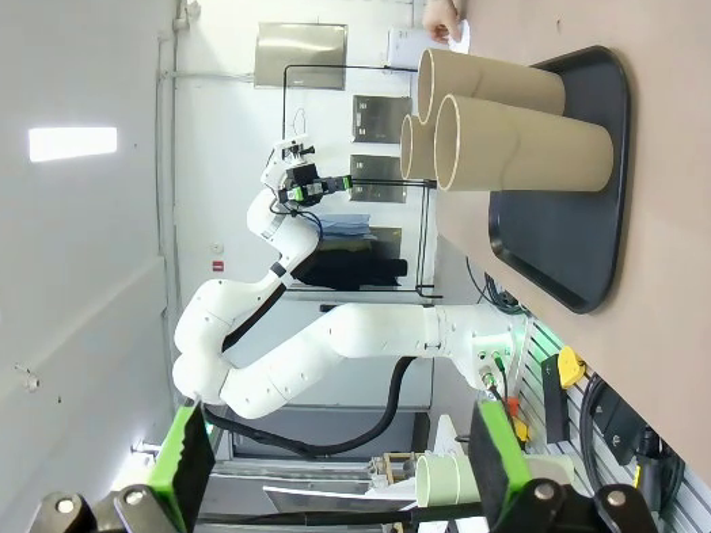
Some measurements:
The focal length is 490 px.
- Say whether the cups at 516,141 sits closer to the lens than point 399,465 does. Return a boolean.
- True
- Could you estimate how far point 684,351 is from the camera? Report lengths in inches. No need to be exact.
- 12 inches.
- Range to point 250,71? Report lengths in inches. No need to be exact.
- 178 inches.
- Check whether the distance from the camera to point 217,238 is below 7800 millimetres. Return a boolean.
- True
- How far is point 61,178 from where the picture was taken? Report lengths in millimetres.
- 2564 millimetres.
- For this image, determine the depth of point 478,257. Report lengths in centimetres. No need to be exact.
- 83 centimetres.
